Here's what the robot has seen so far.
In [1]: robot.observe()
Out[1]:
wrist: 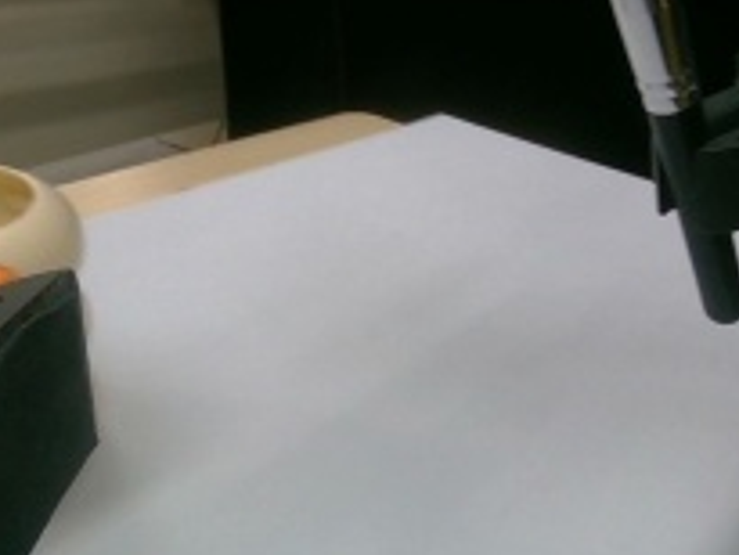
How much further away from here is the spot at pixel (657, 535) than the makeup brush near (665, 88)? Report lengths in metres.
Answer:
about 0.105 m
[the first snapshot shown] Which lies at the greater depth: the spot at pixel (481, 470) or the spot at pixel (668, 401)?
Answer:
the spot at pixel (668, 401)
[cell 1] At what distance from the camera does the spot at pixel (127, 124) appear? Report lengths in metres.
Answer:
about 1.760 m
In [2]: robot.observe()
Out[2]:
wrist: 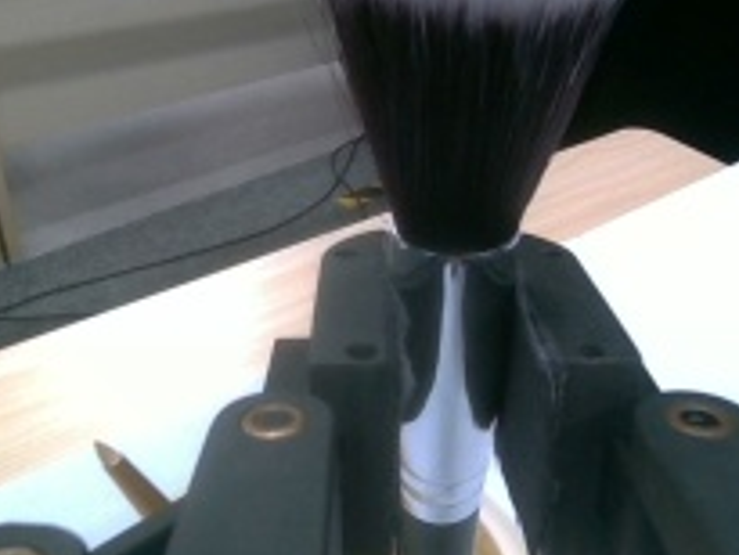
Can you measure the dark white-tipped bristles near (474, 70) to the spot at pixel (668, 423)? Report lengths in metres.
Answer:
about 0.037 m
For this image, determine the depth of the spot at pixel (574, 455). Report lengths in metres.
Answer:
about 0.077 m
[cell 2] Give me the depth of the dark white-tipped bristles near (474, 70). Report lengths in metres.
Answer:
about 0.074 m
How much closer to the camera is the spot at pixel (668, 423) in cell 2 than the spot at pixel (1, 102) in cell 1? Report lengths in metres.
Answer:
1.439 m
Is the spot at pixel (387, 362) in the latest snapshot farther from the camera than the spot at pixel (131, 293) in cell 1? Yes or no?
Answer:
no
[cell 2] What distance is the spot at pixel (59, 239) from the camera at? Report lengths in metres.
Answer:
about 1.547 m
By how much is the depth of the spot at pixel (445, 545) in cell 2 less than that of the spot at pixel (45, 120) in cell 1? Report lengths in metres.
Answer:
1.489 m
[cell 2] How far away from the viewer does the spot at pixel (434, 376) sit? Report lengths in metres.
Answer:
about 0.093 m
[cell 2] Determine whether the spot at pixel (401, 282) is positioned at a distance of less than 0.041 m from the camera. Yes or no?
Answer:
no
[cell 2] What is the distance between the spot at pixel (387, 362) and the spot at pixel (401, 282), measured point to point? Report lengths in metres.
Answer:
about 0.015 m
